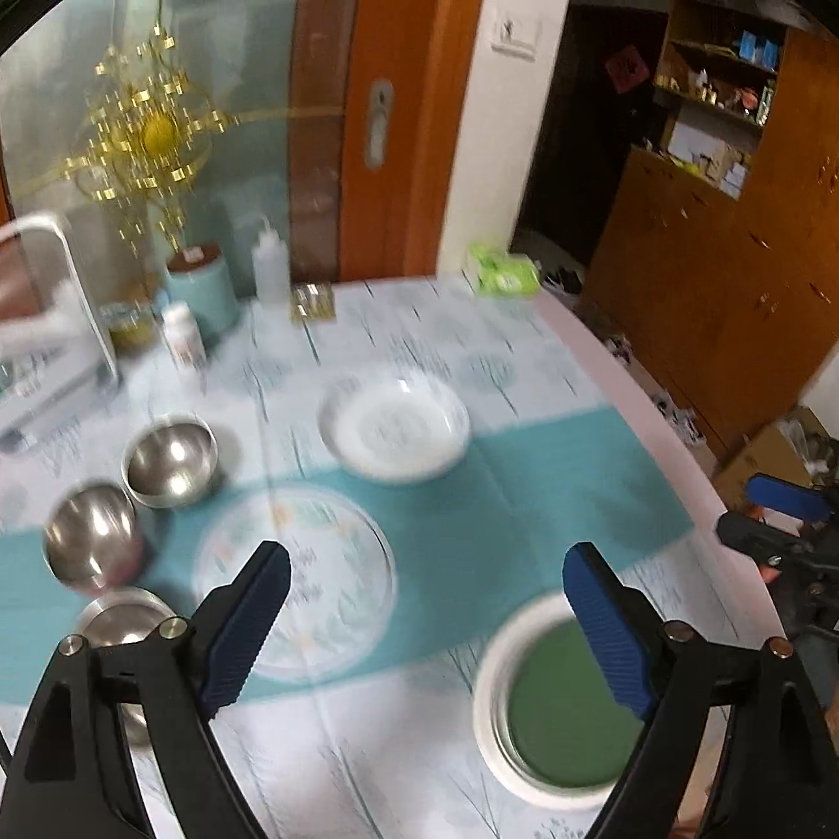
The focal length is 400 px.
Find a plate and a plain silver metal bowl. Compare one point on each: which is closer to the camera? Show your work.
Plate: pixel (390, 427), depth: about 48.7 cm
Plain silver metal bowl: pixel (170, 462), depth: about 38.0 cm
Comparison: 38.0 < 48.7
Closer to the camera: plain silver metal bowl
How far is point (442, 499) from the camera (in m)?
0.44
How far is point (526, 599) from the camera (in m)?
0.37
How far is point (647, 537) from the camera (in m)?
0.43
